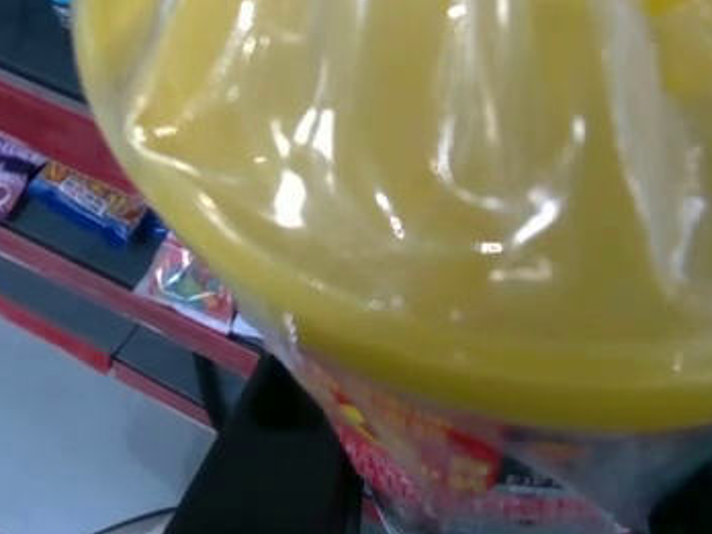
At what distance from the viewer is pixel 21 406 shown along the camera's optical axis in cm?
132.5

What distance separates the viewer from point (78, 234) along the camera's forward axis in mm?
846

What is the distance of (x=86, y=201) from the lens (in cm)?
83.7

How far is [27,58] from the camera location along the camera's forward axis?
401 millimetres

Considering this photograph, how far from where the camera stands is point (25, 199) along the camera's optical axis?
0.881 metres

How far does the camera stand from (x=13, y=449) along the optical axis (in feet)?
4.263

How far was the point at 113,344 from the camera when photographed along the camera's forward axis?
49.02 inches

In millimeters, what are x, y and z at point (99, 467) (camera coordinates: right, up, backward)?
(-450, -355, -1252)

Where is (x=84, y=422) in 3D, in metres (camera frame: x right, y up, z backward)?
(-0.488, -0.283, -1.287)

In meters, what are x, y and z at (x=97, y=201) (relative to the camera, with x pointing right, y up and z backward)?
(-0.305, 0.078, -0.835)

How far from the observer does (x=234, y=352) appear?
765 millimetres

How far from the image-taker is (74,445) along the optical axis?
127.7 centimetres
